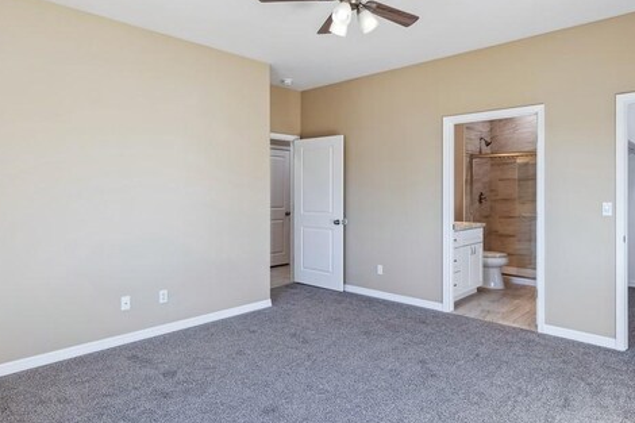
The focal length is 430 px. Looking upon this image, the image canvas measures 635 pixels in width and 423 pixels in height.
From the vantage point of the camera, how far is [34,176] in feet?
11.1

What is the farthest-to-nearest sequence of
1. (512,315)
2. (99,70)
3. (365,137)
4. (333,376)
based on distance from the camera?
(365,137)
(512,315)
(99,70)
(333,376)

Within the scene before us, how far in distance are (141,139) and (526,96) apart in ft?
11.5

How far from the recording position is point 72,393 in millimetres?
2983

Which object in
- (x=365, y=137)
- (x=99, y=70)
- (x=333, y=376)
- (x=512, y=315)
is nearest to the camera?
(x=333, y=376)

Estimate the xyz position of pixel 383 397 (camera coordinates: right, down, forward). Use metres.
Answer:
(0.42, 1.15, 2.73)

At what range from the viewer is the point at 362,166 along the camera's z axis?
5.31m

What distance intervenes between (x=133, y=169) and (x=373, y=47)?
2487 mm

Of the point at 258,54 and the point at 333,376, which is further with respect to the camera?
the point at 258,54

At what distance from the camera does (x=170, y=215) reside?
4.11 meters

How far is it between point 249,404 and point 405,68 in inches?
147

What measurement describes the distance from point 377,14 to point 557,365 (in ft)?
9.20

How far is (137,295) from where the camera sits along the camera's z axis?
3936 millimetres

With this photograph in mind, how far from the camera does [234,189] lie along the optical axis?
4565 mm

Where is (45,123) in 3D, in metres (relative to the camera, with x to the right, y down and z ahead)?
(-2.02, -0.67, 3.40)

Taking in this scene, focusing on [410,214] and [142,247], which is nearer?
[142,247]

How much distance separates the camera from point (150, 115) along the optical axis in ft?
12.9

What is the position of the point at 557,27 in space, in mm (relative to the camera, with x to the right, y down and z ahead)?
(2084, -1597, 3481)

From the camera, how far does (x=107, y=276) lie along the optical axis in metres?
3.76

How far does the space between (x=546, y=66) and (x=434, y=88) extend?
3.88ft

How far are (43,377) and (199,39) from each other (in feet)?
9.81

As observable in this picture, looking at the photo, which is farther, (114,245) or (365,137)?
(365,137)

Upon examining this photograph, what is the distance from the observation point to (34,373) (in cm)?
332
